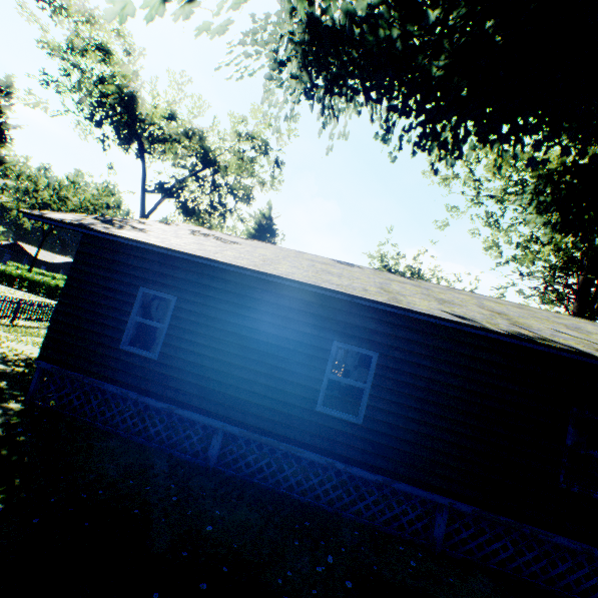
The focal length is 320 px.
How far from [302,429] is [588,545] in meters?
5.88

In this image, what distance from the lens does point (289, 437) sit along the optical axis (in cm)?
719

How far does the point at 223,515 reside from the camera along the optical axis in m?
5.76

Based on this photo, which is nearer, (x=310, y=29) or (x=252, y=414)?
(x=252, y=414)

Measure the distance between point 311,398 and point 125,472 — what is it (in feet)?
13.0

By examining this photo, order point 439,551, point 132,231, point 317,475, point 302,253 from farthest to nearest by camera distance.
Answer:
point 302,253 > point 317,475 > point 132,231 > point 439,551

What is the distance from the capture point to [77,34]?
16.2 metres

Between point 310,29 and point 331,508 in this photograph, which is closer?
point 331,508

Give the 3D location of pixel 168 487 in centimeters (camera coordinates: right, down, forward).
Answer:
(-245, 354, 601)

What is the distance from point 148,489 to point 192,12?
9670 mm

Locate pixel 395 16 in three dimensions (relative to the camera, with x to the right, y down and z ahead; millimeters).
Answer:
(1734, -5102, 5767)

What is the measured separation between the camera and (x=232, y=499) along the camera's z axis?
6.35 m

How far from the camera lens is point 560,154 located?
6839 mm

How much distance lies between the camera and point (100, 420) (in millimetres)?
7708

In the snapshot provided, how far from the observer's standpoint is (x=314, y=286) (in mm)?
6328

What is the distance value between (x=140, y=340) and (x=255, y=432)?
6.98 metres

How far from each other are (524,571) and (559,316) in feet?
26.0

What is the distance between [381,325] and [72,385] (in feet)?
25.3

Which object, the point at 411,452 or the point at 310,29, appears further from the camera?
the point at 310,29

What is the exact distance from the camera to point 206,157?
23536 millimetres

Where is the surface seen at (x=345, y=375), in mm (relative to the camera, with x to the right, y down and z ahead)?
(2408, 3995, 16958)

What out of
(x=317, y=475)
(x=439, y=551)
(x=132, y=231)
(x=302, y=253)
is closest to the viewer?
(x=439, y=551)

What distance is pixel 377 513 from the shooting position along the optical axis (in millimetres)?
6905
